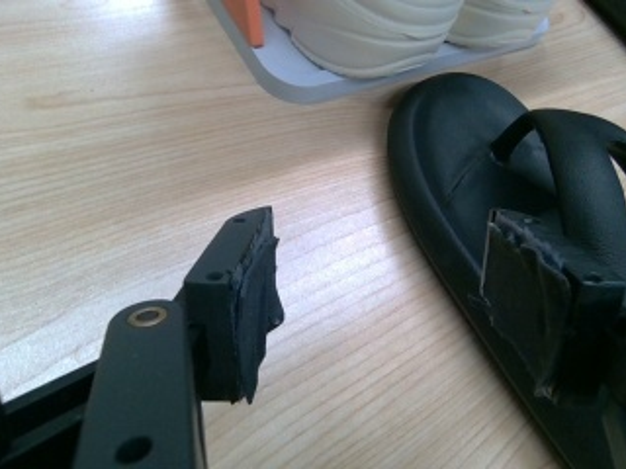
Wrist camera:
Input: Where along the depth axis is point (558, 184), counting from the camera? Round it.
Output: about 17 cm
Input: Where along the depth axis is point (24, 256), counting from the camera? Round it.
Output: about 15 cm
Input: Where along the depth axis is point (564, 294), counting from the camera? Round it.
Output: about 7 cm
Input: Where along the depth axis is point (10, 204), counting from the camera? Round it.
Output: about 16 cm
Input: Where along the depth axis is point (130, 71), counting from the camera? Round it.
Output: about 20 cm
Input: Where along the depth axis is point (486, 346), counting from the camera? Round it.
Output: about 18 cm
